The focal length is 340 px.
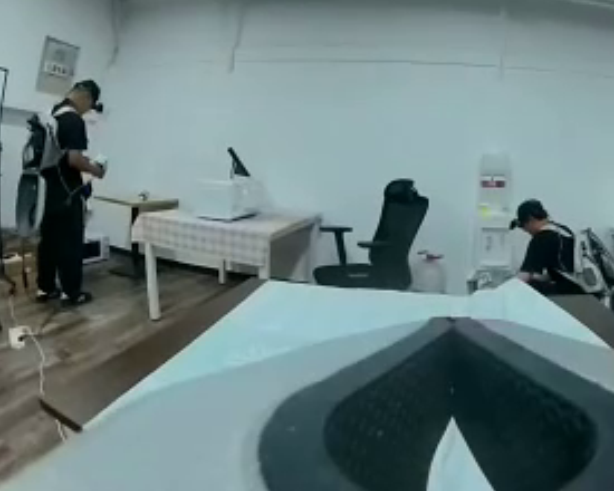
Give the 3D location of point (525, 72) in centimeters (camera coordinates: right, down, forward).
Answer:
(174.8, -141.3, 212.7)

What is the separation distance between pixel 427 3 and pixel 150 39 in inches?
117.96

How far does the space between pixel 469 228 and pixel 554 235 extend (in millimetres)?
881

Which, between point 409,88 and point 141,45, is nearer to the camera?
point 409,88

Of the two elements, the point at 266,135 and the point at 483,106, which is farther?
the point at 266,135

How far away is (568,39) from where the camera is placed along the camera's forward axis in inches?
75.21

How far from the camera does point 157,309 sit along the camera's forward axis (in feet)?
8.451

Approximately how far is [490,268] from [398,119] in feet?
4.753

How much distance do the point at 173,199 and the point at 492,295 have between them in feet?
10.419

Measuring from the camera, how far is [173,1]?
3254mm

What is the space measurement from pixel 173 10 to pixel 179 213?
2.362 metres

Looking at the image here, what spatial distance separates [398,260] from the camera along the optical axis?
2144 millimetres

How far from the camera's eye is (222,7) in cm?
305.7

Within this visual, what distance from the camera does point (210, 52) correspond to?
3165 mm

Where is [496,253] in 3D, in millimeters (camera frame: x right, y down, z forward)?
(1404, 118, 2329)

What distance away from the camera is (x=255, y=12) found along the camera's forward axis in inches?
115.55

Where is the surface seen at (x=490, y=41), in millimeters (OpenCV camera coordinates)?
(1450, -1714, 2191)

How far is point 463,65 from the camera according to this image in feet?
7.619

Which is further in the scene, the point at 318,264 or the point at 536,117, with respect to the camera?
the point at 318,264

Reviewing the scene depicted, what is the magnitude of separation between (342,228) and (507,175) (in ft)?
4.374

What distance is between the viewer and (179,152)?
344.2 centimetres
